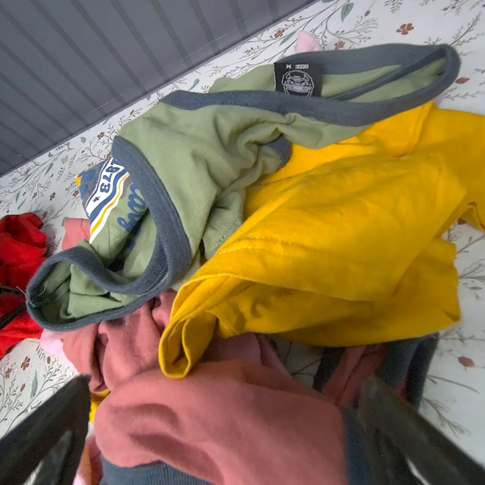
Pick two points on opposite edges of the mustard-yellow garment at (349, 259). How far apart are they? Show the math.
Actual span ≈ 14.5 cm
Edges: (314, 150), (376, 342)
Span in pixels = √((376 - 314)² + (342 - 150)²) = 202 px
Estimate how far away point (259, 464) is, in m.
0.118
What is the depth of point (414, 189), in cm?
15.2
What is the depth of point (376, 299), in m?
0.160
